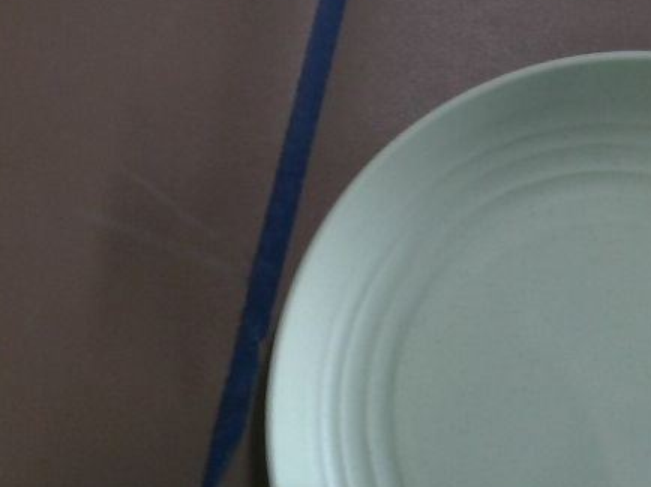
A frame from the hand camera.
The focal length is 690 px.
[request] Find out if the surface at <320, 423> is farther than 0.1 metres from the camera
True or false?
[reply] True
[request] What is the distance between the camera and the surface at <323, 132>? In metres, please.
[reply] Roughly 0.249 metres.
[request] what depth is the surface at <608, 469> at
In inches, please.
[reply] It's about 8.9 inches away.
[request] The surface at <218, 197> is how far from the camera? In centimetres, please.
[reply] 24.7 centimetres, roughly.
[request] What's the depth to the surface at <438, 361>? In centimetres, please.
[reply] 23.2 centimetres or so.
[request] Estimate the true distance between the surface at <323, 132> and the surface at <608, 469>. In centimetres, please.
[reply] That's roughly 14.7 centimetres.
